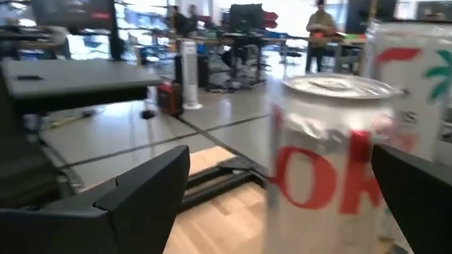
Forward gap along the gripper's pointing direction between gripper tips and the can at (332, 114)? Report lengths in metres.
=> 0.011
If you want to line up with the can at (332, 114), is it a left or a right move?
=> right
